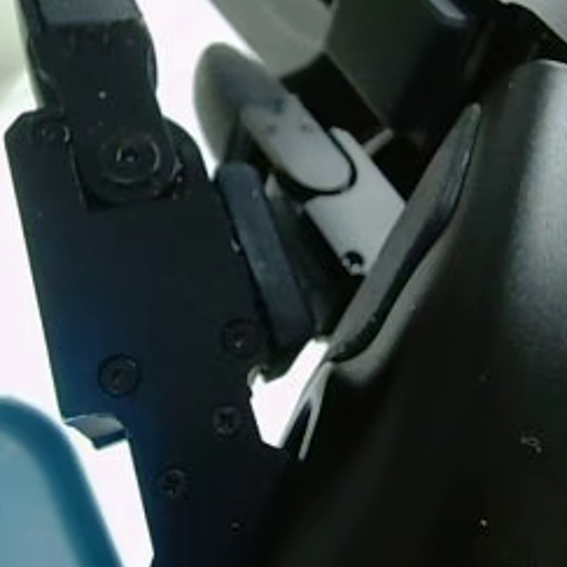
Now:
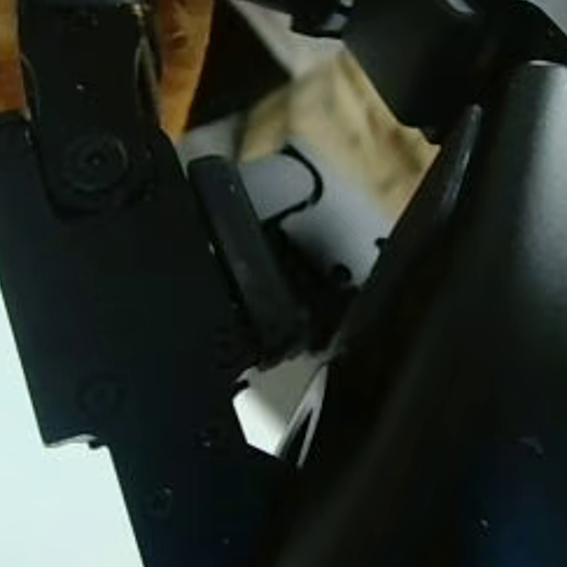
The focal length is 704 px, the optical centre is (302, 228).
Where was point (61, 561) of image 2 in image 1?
hidden
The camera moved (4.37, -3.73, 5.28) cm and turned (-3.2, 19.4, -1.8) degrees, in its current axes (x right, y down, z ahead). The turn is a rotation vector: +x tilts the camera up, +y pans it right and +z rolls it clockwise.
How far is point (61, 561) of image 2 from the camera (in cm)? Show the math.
Match in image 1: hidden, so can't triangulate
Depth by eye ≈ 37.4 cm
